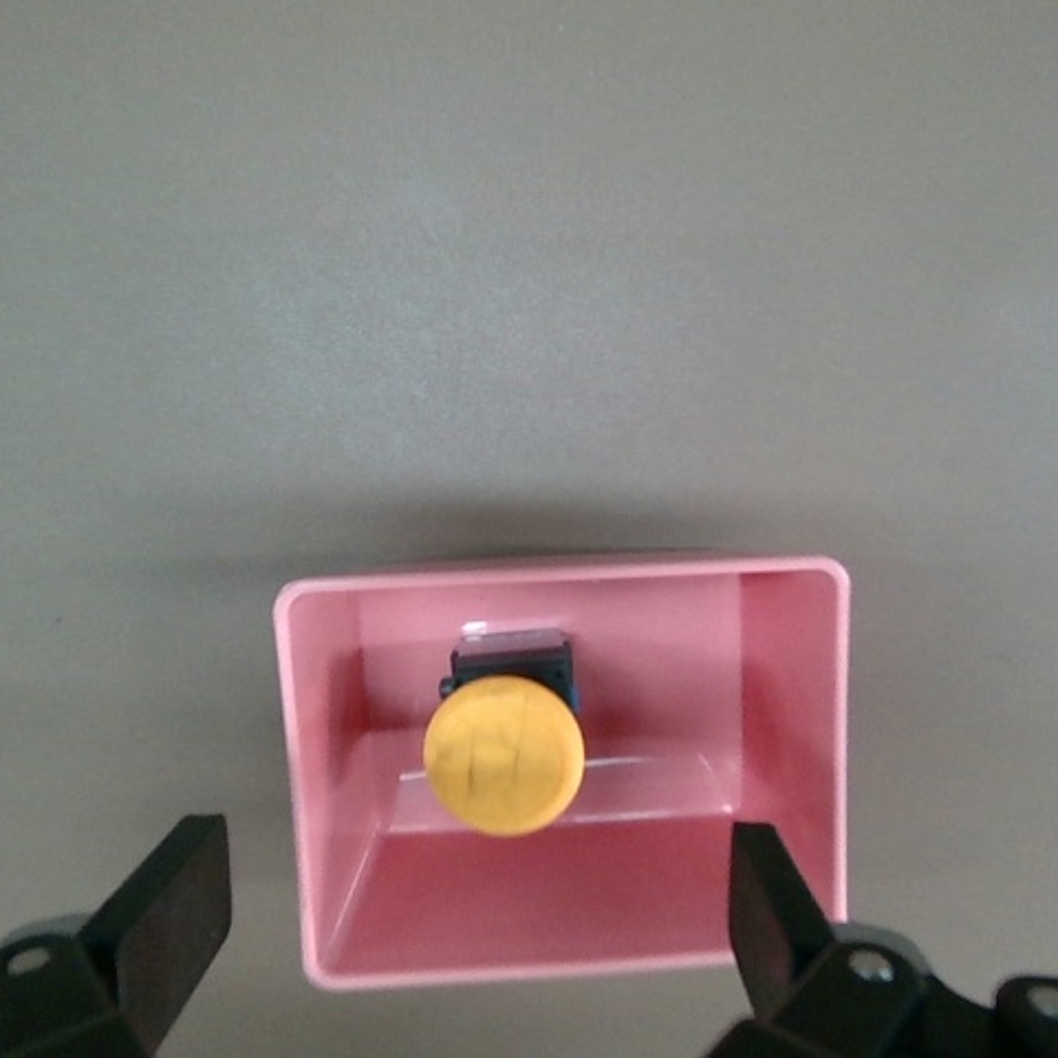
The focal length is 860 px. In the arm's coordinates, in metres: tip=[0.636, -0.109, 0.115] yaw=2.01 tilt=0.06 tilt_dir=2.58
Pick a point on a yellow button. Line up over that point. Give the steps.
Yellow button: pixel (505, 754)
Where the gripper would land: (488, 769)
Offset right in the picture ≈ 0.004 m
Offset up in the picture ≈ 0.004 m
Picture right, in the arm's axes = (cos(yaw), sin(yaw)) = (cos(2.01), sin(2.01)) = (-0.425, 0.905)
Picture up, in the arm's axes = (-sin(yaw), cos(yaw)) = (-0.905, -0.425)
Move = offset right × picture right + offset up × picture up = 0.004 × (-0.425, 0.905) + 0.004 × (-0.905, -0.425) = (-0.005, 0.002) m
Target = tip + move = (0.636, -0.109) + (-0.005, 0.002) = (0.631, -0.107) m
Length of the move = √((-0.005)² + 0.002²) = 0.005 m
Already lined up (within 0.02 m)? 0.005 < 0.02, so yes
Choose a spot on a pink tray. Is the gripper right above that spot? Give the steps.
Pink tray: pixel (710, 660)
Where the gripper would land: (488, 769)
Offset right in the picture ≈ 0.075 m
Offset up in the picture ≈ 0.006 m
Picture right, in the arm's axes = (cos(yaw), sin(yaw)) = (cos(2.01), sin(2.01)) = (-0.425, 0.905)
Picture up, in the arm's axes = (-sin(yaw), cos(yaw)) = (-0.905, -0.425)
Move = offset right × picture right + offset up × picture up = 0.075 × (-0.425, 0.905) + 0.006 × (-0.905, -0.425) = (-0.037, 0.065) m
Target = tip + move = (0.636, -0.109) + (-0.037, 0.065) = (0.599, -0.044) m
Length of the move = √((-0.037)² + 0.065²) = 0.075 m
Lined up (within 0.02 m)? 0.075 ≥ 0.02, so no
